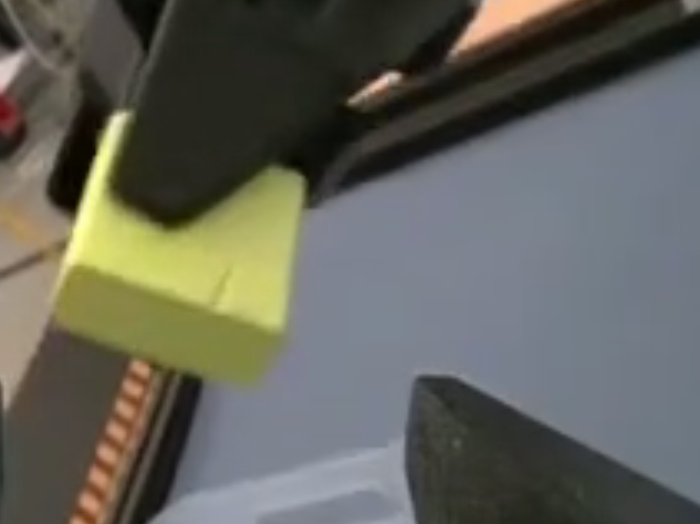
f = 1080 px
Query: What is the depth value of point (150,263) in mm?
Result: 135mm
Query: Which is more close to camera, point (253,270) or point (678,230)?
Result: point (253,270)
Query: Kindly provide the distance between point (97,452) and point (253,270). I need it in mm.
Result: 2136mm
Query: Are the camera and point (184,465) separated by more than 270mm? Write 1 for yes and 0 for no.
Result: 1
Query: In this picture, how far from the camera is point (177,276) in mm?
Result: 136mm
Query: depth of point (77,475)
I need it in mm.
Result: 2166mm
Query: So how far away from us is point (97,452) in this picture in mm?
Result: 2179mm
